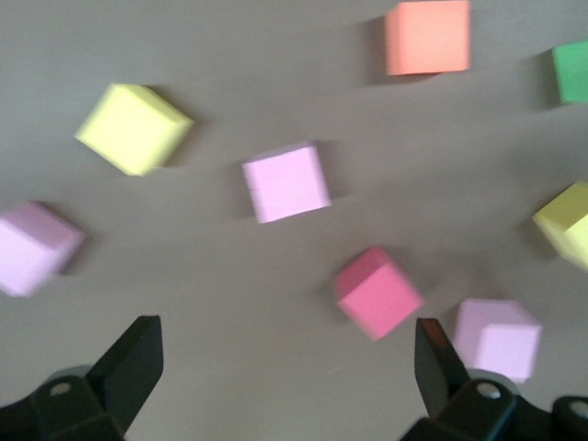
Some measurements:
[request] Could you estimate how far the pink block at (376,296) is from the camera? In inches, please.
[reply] 17 in.
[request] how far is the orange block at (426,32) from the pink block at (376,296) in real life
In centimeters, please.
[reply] 26 cm.
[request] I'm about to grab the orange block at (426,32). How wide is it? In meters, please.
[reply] 0.08 m.
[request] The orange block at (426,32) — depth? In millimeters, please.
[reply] 387 mm.
